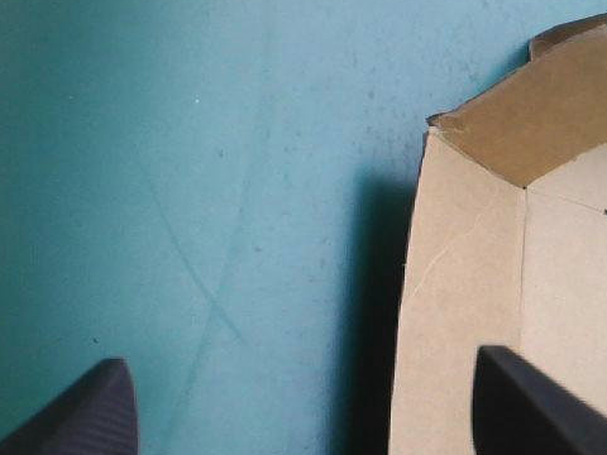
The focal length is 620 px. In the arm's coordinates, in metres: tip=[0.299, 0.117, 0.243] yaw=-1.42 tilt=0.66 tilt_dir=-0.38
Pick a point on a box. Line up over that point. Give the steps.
Box: pixel (559, 230)
Going straight down, the gripper lands at: (158, 380)
Error right in the image ≈ 0.234 m
Error up in the image ≈ 0.079 m
Image right, in the arm's axes = (cos(yaw), sin(yaw)) = (cos(-1.42), sin(-1.42)) = (0.150, -0.989)
Image up, in the arm's axes = (-sin(yaw), cos(yaw)) = (0.989, 0.150)
Move = error right × image right + error up × image up = 0.234 × (0.150, -0.989) + 0.079 × (0.989, 0.150) = (0.113, -0.220) m
Goal = tip + move = (0.299, 0.117) + (0.113, -0.220) = (0.412, -0.103) m
Distance to move = √(0.113² + (-0.220)²) = 0.247 m
Lined up to begin with (within 0.02 m)? 0.247 ≥ 0.02, so no
